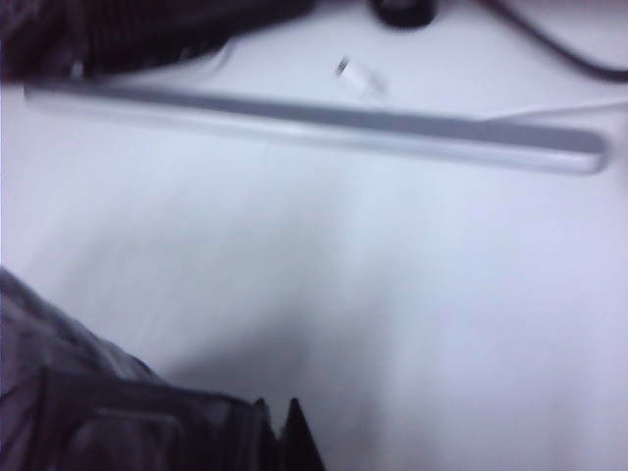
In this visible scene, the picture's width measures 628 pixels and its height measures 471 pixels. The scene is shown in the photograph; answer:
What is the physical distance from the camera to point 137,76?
0.262m

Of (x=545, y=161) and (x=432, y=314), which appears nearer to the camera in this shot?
(x=432, y=314)

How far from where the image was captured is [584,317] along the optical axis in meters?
0.150

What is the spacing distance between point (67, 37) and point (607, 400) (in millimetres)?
333

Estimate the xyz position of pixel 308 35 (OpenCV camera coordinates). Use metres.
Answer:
(-0.007, -0.118, 0.266)

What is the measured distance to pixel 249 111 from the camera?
0.231 meters

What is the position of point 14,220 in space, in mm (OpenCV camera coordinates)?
(-147, -7, 216)

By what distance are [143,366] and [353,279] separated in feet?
0.273

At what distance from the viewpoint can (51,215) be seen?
214 millimetres

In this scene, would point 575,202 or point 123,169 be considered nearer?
point 575,202

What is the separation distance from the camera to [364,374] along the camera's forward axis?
15.0 cm

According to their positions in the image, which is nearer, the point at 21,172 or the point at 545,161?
the point at 545,161

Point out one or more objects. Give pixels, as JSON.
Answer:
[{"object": "black cup", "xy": [403, 10]}]

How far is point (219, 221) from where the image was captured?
0.197m

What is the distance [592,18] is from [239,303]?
9.21 inches

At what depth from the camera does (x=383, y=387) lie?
14.7 cm

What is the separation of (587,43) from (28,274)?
0.285 m

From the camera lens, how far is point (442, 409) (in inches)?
5.52
